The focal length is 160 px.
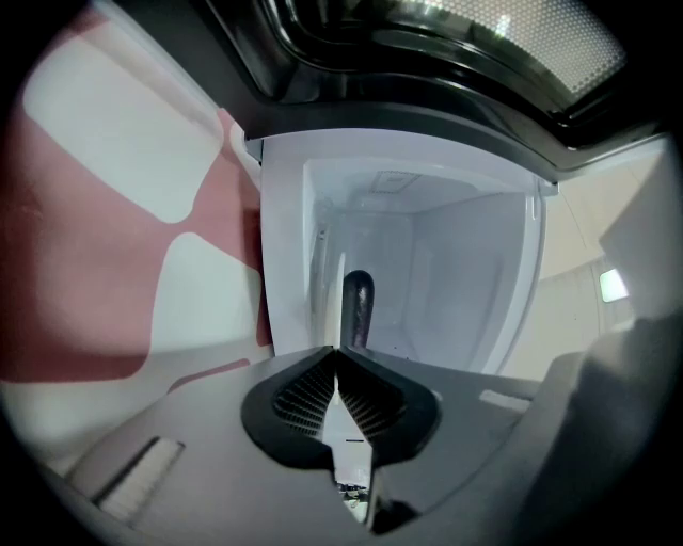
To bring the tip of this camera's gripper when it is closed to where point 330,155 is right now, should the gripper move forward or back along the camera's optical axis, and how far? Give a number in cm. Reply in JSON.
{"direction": "back", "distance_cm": 2.5}

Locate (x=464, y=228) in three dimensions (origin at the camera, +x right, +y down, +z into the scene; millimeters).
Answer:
(157, -53, 168)

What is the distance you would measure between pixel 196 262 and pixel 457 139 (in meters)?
0.157

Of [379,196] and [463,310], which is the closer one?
[463,310]

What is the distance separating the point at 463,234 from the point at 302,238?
0.196 metres

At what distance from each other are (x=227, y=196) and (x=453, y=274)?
0.866ft

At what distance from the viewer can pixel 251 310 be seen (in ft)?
0.390

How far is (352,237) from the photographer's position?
34.0 centimetres

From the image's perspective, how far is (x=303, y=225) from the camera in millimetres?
99

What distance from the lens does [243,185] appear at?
99 mm

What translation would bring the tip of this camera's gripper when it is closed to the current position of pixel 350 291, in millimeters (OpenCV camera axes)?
(5, -31, 65)

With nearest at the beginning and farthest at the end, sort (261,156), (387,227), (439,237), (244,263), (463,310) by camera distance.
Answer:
(261,156)
(244,263)
(463,310)
(439,237)
(387,227)

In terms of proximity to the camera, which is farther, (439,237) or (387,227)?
(387,227)

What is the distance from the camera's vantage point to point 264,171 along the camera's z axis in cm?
8.9

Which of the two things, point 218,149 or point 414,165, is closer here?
point 218,149

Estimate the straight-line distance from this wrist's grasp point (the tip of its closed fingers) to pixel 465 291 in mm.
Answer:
162

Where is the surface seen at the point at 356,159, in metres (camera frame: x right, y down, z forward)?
(0.011, -0.069, 0.087)

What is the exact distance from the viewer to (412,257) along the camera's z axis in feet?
1.116

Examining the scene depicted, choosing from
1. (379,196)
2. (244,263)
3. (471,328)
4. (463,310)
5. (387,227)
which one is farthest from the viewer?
(387,227)

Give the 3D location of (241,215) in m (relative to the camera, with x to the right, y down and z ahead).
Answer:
(-0.069, -0.039, 0.102)

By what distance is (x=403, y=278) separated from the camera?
0.355 m

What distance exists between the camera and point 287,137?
7.8cm

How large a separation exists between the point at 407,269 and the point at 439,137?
30.9cm

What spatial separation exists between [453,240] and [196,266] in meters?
0.271

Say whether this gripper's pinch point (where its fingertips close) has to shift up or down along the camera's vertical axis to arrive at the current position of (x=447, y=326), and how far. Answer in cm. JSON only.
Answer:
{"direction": "down", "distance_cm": 2.9}

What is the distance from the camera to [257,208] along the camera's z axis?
4.78 inches
